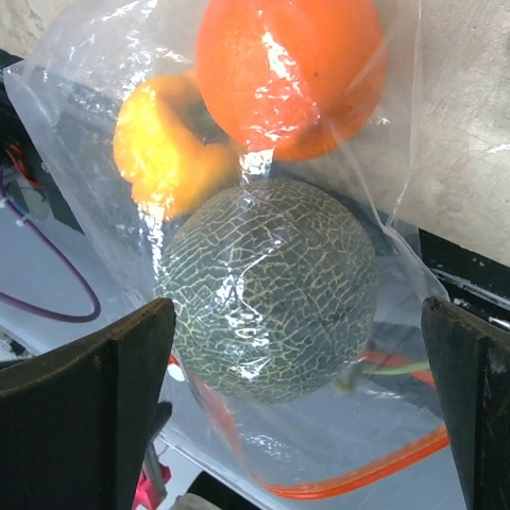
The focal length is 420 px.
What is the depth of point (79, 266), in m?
0.479
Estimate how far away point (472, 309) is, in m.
0.251
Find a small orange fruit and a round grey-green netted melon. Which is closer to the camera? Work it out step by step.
Small orange fruit: pixel (291, 71), depth ≈ 14.3 cm
Round grey-green netted melon: pixel (268, 276), depth ≈ 18.1 cm
Compare the depths: 14.3 < 18.1
Closer to the camera: small orange fruit
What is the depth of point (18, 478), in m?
0.069
